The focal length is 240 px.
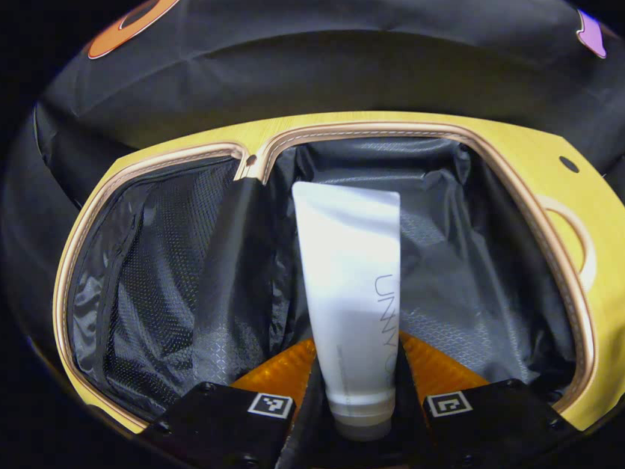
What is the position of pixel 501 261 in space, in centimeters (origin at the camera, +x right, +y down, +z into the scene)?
(15.4, 2.6, 15.2)

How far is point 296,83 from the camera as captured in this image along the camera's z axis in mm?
313

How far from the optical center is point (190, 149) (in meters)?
0.222

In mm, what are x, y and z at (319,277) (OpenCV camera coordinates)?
(2, 17, 84)

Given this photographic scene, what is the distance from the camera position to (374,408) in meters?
0.082

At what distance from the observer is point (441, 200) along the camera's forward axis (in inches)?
8.28

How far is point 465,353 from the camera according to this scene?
0.436 feet

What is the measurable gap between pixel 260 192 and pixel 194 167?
10.9 cm

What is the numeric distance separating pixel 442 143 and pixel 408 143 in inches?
1.46

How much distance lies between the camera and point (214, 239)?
0.152 m

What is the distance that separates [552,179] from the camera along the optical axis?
0.234 m

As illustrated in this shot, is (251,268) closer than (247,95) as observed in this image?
Yes

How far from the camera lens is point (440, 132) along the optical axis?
0.199 metres

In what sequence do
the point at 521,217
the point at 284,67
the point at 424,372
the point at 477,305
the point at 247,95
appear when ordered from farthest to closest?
1. the point at 247,95
2. the point at 284,67
3. the point at 477,305
4. the point at 521,217
5. the point at 424,372

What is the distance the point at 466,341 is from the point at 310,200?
168 millimetres

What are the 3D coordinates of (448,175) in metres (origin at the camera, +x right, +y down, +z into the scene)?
(0.143, -0.074, 0.218)

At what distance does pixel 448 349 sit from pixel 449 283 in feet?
0.206

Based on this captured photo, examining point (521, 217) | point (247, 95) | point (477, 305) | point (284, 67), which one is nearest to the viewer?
point (521, 217)

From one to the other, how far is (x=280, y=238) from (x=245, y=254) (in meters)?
0.058

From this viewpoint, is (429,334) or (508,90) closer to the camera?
(429,334)

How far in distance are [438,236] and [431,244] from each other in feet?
0.039

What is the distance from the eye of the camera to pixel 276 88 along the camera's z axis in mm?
322

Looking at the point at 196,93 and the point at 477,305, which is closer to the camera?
the point at 477,305
